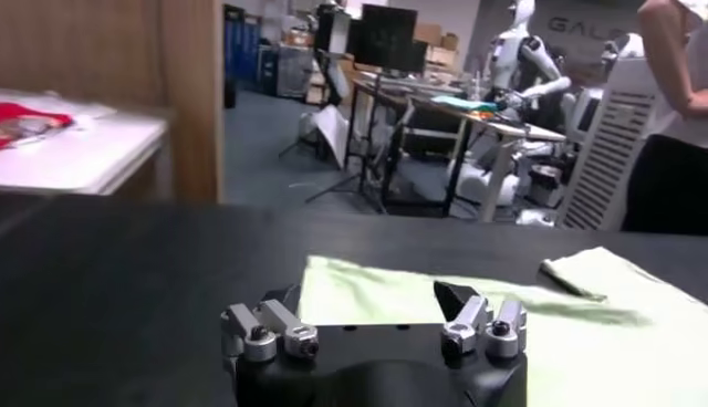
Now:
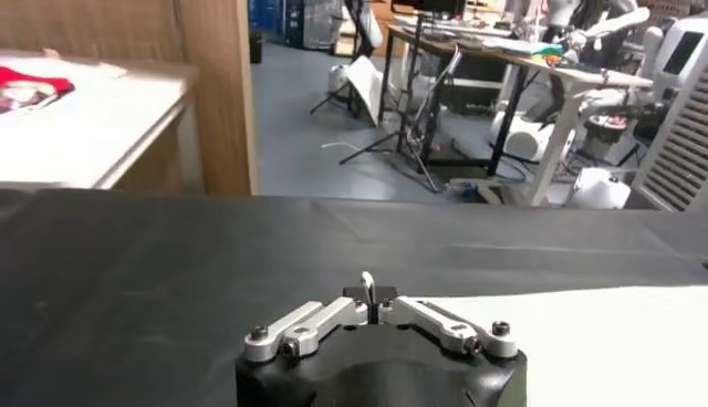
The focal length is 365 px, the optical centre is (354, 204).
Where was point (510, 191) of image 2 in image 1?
hidden
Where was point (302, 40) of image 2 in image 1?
[276, 89]
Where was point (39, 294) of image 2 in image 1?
[68, 254]
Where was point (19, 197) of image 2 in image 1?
[43, 198]
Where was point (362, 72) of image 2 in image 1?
[329, 119]
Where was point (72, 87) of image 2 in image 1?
[72, 122]
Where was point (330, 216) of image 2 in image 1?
[274, 218]
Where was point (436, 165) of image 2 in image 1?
[396, 205]
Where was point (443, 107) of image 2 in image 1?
[404, 154]
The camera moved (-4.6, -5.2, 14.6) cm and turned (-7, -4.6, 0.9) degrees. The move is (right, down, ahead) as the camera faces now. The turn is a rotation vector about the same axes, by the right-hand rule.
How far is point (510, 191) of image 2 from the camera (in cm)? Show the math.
Same point in image 1: hidden, so can't triangulate
Depth ≈ 214.6 cm
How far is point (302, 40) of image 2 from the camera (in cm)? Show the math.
Same point in image 1: (276, 89)
Lens distortion: small
With the camera's turn undone = (276, 89) rotated by (7, 4.6, -0.9) degrees = (301, 41)
Disparity in x = 301 - 302 = -1 px, too small to triangulate
Depth ≈ 583.7 cm
